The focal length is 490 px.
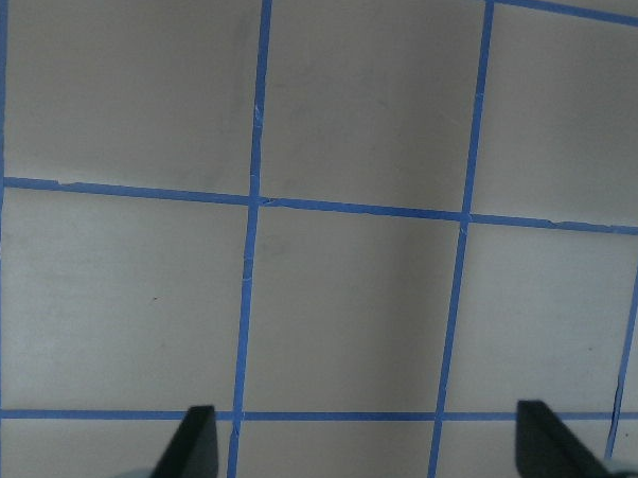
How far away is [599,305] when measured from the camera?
0.59 metres

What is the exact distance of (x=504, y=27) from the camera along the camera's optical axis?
52.5 centimetres

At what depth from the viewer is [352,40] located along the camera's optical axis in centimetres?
50.5

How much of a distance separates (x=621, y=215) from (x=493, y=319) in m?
0.20

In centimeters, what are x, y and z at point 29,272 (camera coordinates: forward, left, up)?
(49.2, 28.7, -3.4)

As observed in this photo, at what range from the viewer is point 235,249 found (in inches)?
20.36

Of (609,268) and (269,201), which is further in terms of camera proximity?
(609,268)

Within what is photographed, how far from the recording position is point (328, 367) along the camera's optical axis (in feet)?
1.80

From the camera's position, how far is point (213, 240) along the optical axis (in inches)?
20.18

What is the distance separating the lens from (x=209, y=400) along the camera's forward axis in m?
0.54

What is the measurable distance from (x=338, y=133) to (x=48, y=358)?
377 mm

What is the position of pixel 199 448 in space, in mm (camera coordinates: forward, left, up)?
(128, 31, -54)

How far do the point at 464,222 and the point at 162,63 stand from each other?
1.171 feet

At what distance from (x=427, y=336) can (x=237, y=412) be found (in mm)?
228

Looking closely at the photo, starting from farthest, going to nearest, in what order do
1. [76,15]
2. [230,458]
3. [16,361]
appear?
[230,458] > [16,361] > [76,15]

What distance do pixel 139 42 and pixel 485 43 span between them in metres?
0.36

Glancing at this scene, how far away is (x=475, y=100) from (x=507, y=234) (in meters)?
0.15

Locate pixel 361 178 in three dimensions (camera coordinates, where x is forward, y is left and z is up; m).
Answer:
(0.526, -0.046, 0.065)

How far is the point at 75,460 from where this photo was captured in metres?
0.52

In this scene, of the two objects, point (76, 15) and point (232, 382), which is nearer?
point (76, 15)

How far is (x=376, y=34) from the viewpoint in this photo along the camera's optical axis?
0.51 m

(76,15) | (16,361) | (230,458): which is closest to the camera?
(76,15)
